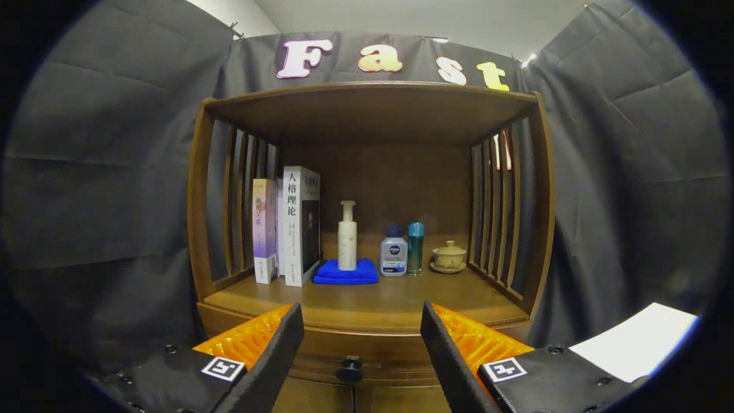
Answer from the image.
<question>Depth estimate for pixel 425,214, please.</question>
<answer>About 62.9 centimeters.</answer>
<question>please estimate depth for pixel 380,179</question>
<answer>About 64.0 centimeters.</answer>
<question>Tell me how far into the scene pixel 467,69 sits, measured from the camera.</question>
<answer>About 119.7 centimeters.</answer>
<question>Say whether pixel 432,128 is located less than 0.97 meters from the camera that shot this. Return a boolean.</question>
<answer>True</answer>
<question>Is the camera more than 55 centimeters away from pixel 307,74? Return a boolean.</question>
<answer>True</answer>
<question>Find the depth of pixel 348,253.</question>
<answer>About 53.8 centimeters.</answer>
